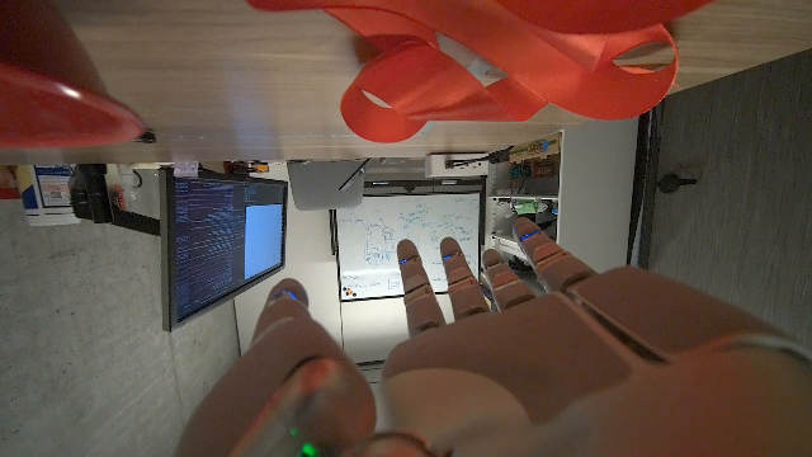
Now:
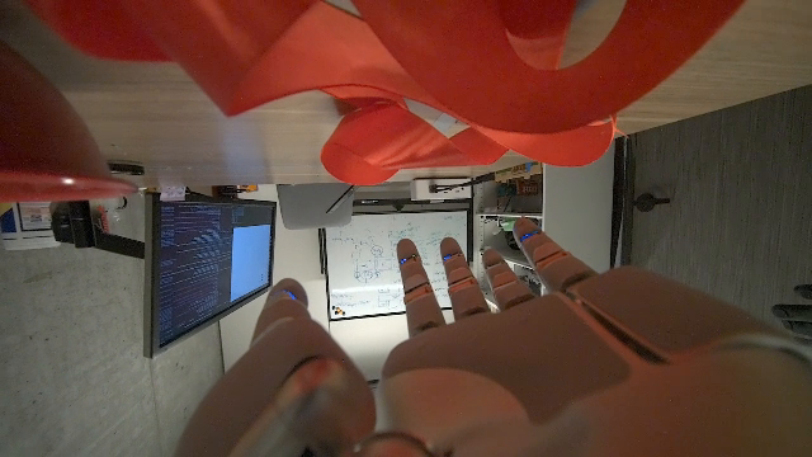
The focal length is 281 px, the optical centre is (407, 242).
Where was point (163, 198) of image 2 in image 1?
[176, 174]
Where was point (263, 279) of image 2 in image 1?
[275, 259]
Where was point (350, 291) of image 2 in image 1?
[361, 273]
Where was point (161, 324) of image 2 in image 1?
[179, 299]
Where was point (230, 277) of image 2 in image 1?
[243, 255]
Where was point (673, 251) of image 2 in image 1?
[696, 235]
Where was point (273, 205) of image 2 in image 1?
[284, 184]
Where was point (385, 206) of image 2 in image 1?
[395, 187]
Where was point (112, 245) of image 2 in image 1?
[129, 222]
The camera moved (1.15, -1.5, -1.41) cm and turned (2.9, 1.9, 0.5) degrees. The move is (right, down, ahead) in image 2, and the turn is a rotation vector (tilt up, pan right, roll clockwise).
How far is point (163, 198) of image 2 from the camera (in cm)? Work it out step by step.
Match in image 1: (176, 174)
Lens distortion: small
Without the rotation = (176, 174) rotated by (-2.9, -1.9, -0.5) degrees = (162, 189)
Shift in y = 189 − 198 = -9 px, too small to triangulate
Estimated depth ≈ 67.2 cm
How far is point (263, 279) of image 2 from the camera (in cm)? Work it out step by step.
Match in image 1: (275, 259)
Lens distortion: small
Without the rotation = (275, 259) rotated by (-2.9, -1.9, -0.5) degrees = (263, 275)
Shift in y = 275 − 279 = -4 px, too small to triangulate
Estimated depth ≈ 121.8 cm
